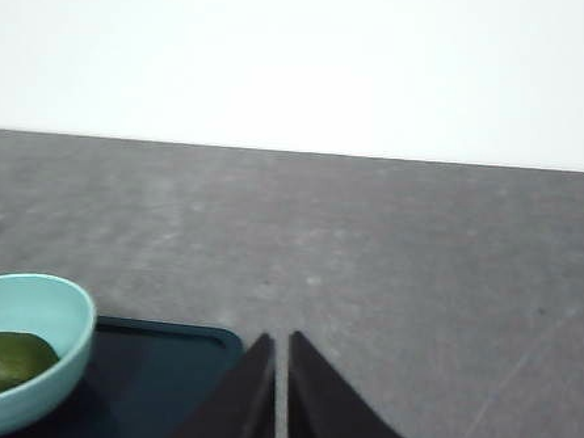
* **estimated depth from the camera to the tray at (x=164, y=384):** 398 millimeters
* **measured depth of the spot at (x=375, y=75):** 687 millimeters
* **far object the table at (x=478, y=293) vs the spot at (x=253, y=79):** The spot at (x=253, y=79)
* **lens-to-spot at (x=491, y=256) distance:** 546 millimeters
